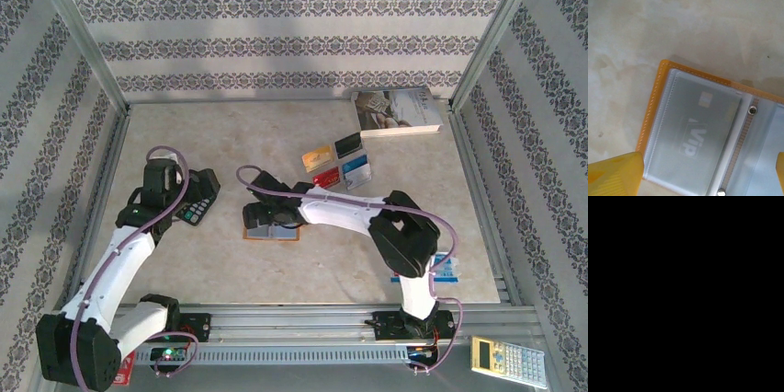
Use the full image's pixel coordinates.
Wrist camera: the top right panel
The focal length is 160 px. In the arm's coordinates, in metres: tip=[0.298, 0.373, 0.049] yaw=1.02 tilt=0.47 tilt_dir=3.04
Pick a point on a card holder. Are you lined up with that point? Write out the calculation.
Card holder: pixel (754, 135)
Spot straight below the gripper: (718, 145)
Offset right in the picture: about 0.026 m
Offset up in the picture: about 0.009 m
Picture right, in the arm's axes = (cos(yaw), sin(yaw)) = (cos(1.02), sin(1.02)) = (0.523, 0.852)
Picture up, in the arm's axes = (-sin(yaw), cos(yaw)) = (-0.852, 0.523)
Move = offset right * picture right + offset up * picture up = 0.026 * (0.523, 0.852) + 0.009 * (-0.852, 0.523) = (0.006, 0.027) m
New position = tip + move = (0.298, 0.373) + (0.006, 0.027) = (0.304, 0.400) m
Distance to move = sqrt(0.006^2 + 0.027^2) = 0.028 m
Lined up (within 0.02 m)? 0.028 >= 0.02, so no
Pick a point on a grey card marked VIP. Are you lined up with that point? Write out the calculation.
Grey card marked VIP: pixel (693, 137)
Spot straight below the gripper: (718, 145)
Offset right in the picture: about -0.020 m
Offset up in the picture: about 0.005 m
Picture right, in the arm's axes = (cos(yaw), sin(yaw)) = (cos(1.02), sin(1.02)) = (0.523, 0.852)
Picture up, in the arm's axes = (-sin(yaw), cos(yaw)) = (-0.852, 0.523)
Move = offset right * picture right + offset up * picture up = -0.020 * (0.523, 0.852) + 0.005 * (-0.852, 0.523) = (-0.015, -0.014) m
New position = tip + move = (0.298, 0.373) + (-0.015, -0.014) = (0.283, 0.359) m
Distance to move = sqrt((-0.015)^2 + (-0.014)^2) = 0.021 m
Lined up (within 0.02 m)? 0.021 >= 0.02, so no
